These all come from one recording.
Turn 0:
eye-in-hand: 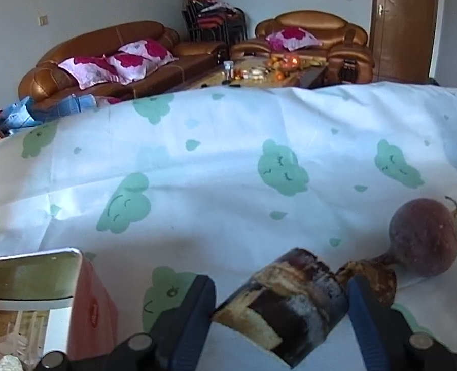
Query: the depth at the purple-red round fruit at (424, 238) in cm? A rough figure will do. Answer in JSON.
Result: {"value_cm": 15}
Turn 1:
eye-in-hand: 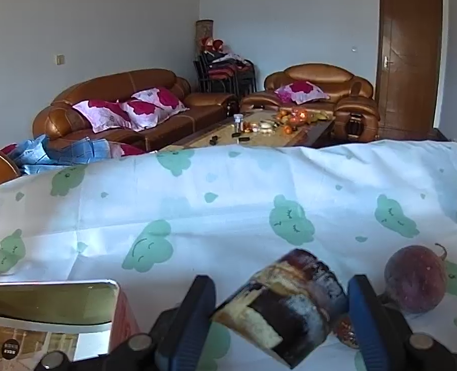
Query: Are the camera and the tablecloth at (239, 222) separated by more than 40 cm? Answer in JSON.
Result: {"value": false}
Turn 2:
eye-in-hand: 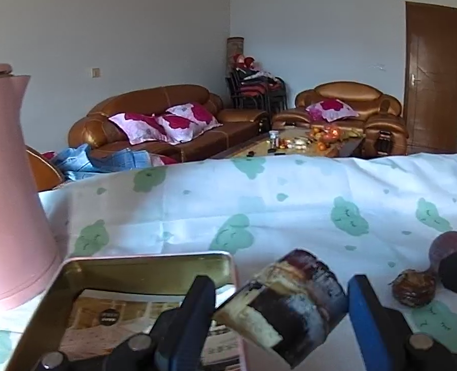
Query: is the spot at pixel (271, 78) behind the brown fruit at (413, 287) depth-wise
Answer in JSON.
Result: {"value": true}
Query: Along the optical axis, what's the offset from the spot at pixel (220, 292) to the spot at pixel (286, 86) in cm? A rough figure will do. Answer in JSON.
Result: {"value_cm": 405}
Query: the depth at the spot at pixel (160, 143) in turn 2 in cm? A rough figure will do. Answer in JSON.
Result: {"value_cm": 229}
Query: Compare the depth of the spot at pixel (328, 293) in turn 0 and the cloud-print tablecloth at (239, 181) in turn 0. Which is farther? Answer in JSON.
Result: {"value": "cloud-print tablecloth at (239, 181) in turn 0"}
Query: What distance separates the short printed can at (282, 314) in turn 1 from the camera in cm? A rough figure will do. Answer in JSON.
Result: {"value_cm": 10}
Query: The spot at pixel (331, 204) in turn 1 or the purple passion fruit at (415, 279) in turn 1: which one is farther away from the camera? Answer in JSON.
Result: {"value": "spot at pixel (331, 204) in turn 1"}
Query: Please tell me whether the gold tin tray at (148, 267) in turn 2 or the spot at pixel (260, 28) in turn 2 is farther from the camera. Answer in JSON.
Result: {"value": "spot at pixel (260, 28) in turn 2"}
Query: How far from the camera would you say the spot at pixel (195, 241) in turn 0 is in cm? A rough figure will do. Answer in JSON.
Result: {"value_cm": 22}
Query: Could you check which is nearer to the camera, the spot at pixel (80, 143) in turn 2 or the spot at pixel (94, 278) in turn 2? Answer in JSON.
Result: {"value": "spot at pixel (94, 278) in turn 2"}
